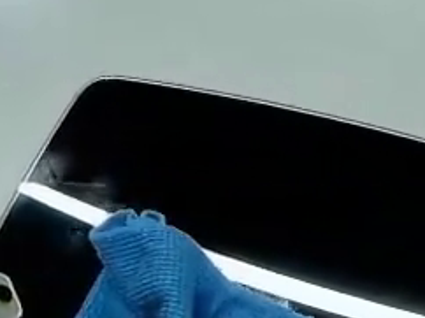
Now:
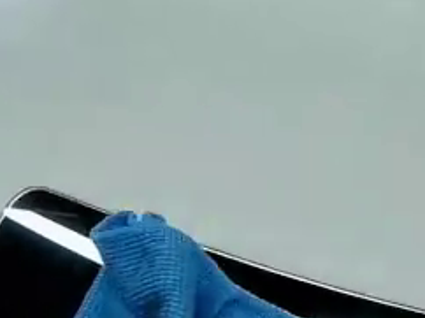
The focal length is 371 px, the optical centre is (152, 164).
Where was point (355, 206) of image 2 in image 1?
[372, 76]
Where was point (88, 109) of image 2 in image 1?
[138, 25]
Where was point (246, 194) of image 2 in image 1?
[281, 70]
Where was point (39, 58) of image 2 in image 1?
out of view
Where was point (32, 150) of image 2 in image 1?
[90, 59]
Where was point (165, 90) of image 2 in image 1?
[204, 6]
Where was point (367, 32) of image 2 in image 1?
out of view
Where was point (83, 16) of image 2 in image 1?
out of view
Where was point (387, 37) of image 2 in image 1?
out of view
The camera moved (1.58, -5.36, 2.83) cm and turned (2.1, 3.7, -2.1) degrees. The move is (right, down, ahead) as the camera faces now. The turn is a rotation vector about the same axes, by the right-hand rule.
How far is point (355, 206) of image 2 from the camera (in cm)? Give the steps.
Match in image 1: (372, 76)
Lens distortion: too large to triangulate
Depth ≈ 14.4 cm
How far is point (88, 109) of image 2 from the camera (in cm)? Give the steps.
Match in image 1: (138, 25)
Lens distortion: too large to triangulate
Depth ≈ 21.1 cm
